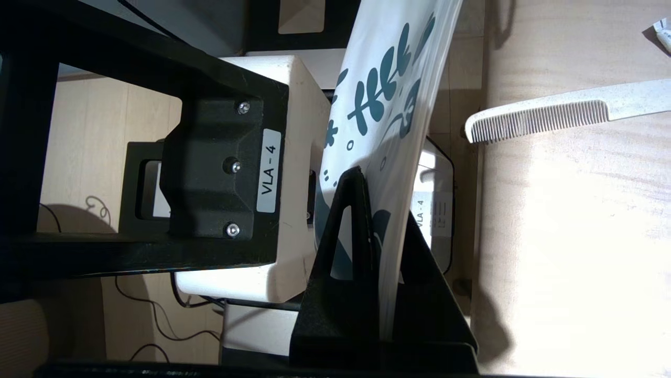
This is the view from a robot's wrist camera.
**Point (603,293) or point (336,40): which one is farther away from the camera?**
point (336,40)

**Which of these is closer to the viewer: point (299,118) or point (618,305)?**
point (299,118)

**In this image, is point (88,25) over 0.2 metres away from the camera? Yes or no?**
no

